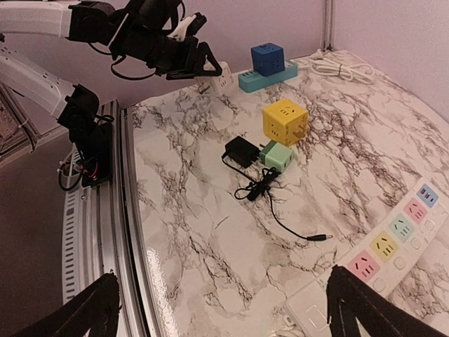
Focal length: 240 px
**Question:** Compute the lateral displacement of the green adapter at (x=276, y=156) from the center of the fingertips. (Unit: inches) Positive means left.
**Answer:** -3.7

**Question:** how far forward must the claw go to be level with the yellow cube at (x=285, y=119)
(Unit: inches)
**Answer:** 12.5

**Question:** Along the approach direction, how far must the gripper still advance to reach the black adapter at (x=240, y=150)? (Unit: inches)
**Answer:** 12.2

**Question:** Is the yellow cube at (x=285, y=119) right of the gripper or left of it?
**Answer:** right

